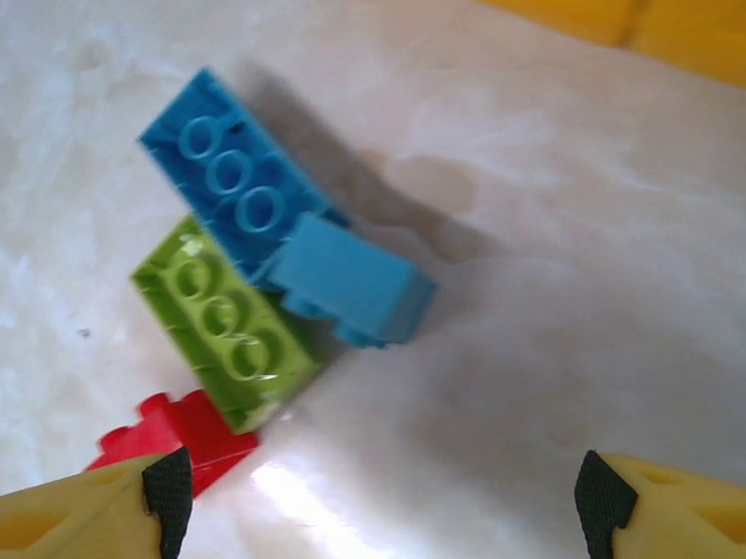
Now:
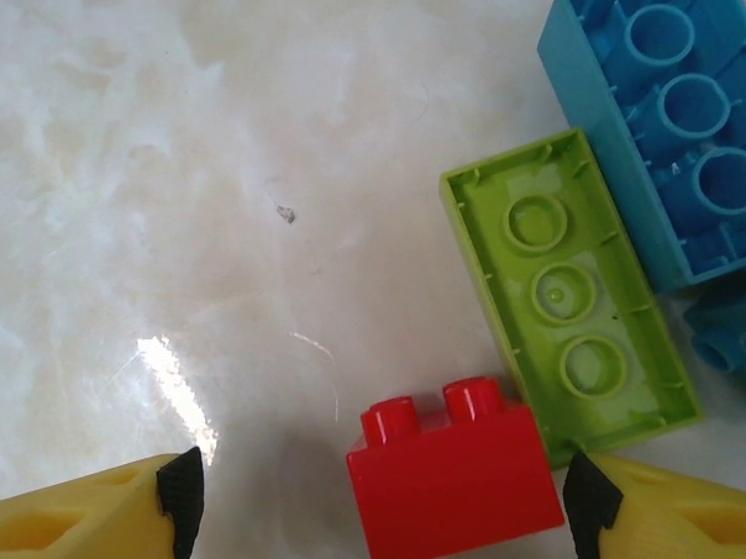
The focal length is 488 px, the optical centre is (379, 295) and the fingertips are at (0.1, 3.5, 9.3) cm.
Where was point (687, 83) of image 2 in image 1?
[222, 159]
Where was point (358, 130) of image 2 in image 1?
[107, 260]
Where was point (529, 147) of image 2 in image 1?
[171, 233]
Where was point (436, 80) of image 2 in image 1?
[140, 207]
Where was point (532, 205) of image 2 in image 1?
[191, 267]
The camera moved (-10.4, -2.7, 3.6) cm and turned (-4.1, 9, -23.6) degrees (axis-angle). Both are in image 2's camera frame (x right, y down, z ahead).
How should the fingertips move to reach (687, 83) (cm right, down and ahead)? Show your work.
In image 1: (222, 159)
Lens distortion: small
Without the rotation = (222, 159) rotated by (4.1, -9, 23.6) degrees = (212, 40)
Parallax in x = 212 - 687 = -475 px
Pixels from centre = 212 - 379 = -167 px
Depth = (focal length · move right - pixels from centre · move ahead) / parallax = (488 · (-10.4) - (-167) · 3.6) / (-475) = (-5075.2 - (-601.2)) / (-475) = -4474 / (-475) = 9.4 cm
Right of the camera = (x - centre x) · depth / focal length = (687 - 379) · 9.4 / 488 = 5.9 cm
Down from the camera = (y - centre y) · depth / focal length = (83 - 295) · 9.4 / 488 = -4.1 cm
From the fingertips = (right, down, depth) - fingertips = (5.9, -4.1, 9.4) - (0.1, 3.5, 9.3) = (5.8, -7.6, 0.1) cm
Is that point where the fingertips would close? no
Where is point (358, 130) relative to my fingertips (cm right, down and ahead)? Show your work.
In image 1: (107, 260)
Lens distortion: small
Without the rotation = (107, 260) rotated by (4.1, -9, 23.6) degrees = (43, 84)
Parallax in x = 43 - 358 = -315 px
Pixels from centre = 43 - 379 = -336 px
Depth = (focal length · move right - pixels from centre · move ahead) / parallax = (488 · (-10.4) - (-336) · 3.6) / (-315) = (-5075.2 - (-1209.6)) / (-315) = -3865.6 / (-315) = 12.3 cm
Right of the camera = (x - centre x) · depth / focal length = (358 - 379) · 12.3 / 488 = -0.5 cm
Down from the camera = (y - centre y) · depth / focal length = (130 - 295) · 12.3 / 488 = -4.2 cm
From the fingertips = (right, down, depth) - fingertips = (-0.5, -4.2, 12.3) - (0.1, 3.5, 9.3) = (-0.6, -7.7, 3.0) cm
Is that point where the fingertips would close? no
